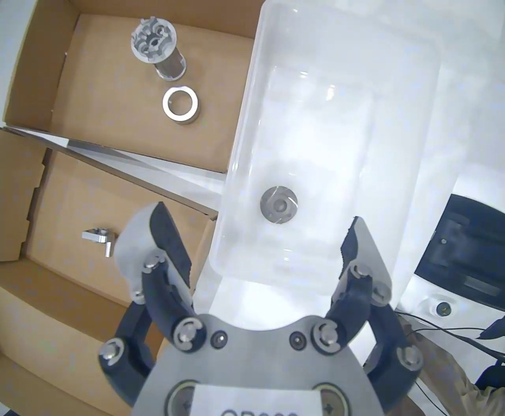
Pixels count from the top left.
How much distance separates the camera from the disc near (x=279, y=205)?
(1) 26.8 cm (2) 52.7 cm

(1) 26.8 cm

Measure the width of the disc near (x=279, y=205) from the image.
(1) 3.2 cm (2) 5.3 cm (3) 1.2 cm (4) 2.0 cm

(2) 5.3 cm

